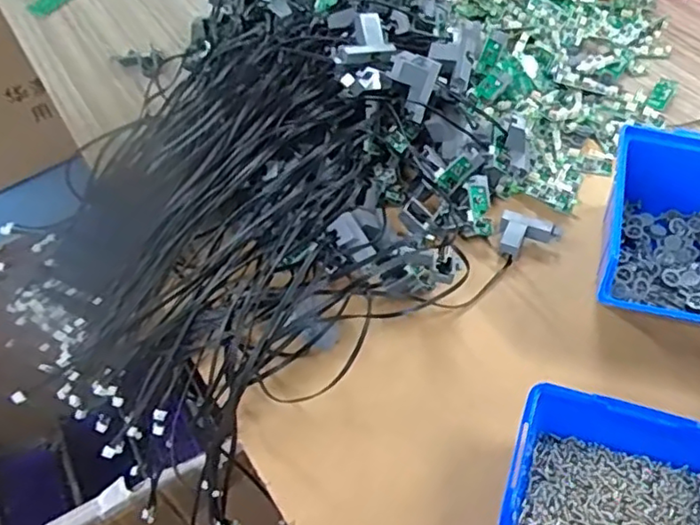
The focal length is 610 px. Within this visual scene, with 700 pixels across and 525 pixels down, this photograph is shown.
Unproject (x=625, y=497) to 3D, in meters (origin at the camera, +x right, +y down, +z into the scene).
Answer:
(0.131, 0.113, 0.271)

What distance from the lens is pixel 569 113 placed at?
0.463m

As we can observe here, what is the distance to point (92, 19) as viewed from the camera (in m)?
0.619

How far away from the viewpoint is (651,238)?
0.379 m

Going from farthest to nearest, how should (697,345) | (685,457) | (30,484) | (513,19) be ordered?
(30,484), (513,19), (697,345), (685,457)

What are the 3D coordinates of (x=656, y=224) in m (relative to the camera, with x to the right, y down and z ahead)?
(0.210, -0.026, 0.388)

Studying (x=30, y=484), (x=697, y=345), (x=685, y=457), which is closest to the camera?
(x=685, y=457)

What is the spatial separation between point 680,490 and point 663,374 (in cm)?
7.5

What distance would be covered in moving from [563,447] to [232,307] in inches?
7.63

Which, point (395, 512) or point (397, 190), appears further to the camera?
point (397, 190)

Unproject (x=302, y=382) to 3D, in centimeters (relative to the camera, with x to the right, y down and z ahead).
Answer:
(-2.5, 6.8, 35.6)

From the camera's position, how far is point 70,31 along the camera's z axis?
0.609 m

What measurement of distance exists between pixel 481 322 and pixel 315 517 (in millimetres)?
143

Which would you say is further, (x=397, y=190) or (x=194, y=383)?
(x=397, y=190)

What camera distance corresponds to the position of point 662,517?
26.3 centimetres

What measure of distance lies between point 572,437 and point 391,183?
208mm

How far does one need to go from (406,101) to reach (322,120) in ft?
0.188

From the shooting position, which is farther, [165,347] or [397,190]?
[397,190]

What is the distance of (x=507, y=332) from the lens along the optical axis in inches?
14.06

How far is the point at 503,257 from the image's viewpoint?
0.390 meters

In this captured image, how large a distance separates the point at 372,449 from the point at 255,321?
96 millimetres

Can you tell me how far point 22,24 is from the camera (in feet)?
2.076

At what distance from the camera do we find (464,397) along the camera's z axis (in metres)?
0.329
